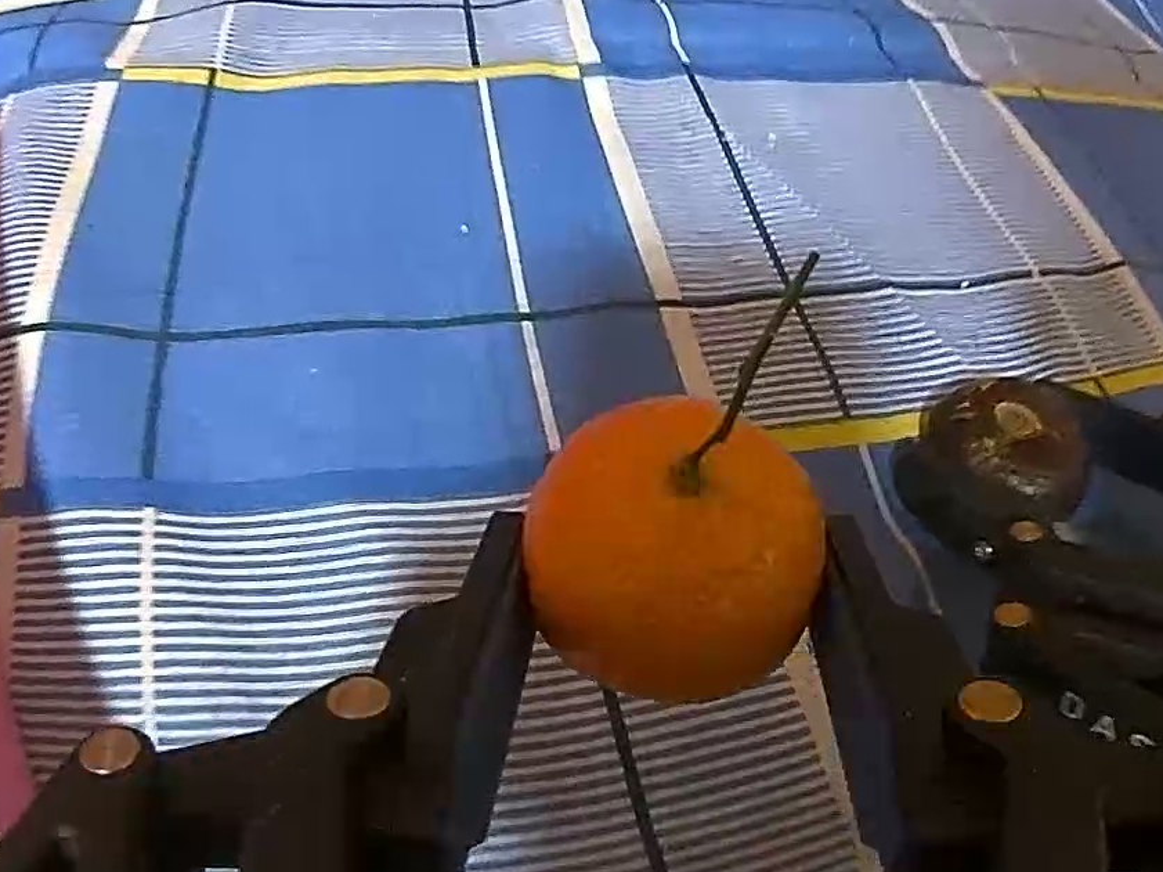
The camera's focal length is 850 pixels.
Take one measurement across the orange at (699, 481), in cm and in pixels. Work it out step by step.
True size ≈ 3.5 cm
Edge pixels: (535, 489), (807, 477)
Size in the image = √((807 - 535)² + (489 - 477)²) = 272 px
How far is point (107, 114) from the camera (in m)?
0.225
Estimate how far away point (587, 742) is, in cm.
14.8
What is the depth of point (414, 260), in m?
0.222
